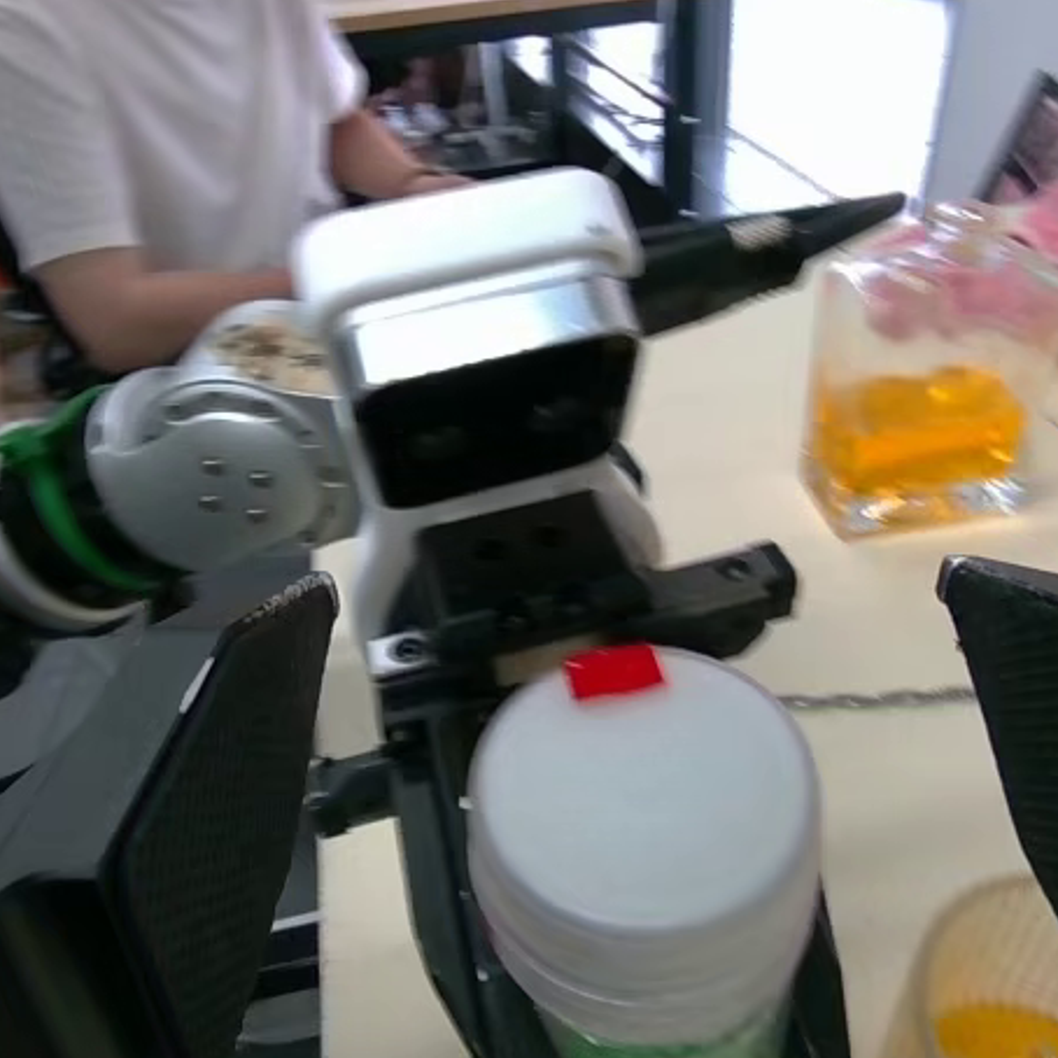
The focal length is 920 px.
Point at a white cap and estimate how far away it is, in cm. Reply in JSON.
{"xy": [642, 823], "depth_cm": 8.5}
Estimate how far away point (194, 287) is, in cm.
85.9
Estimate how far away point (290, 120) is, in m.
0.97
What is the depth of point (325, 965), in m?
0.28
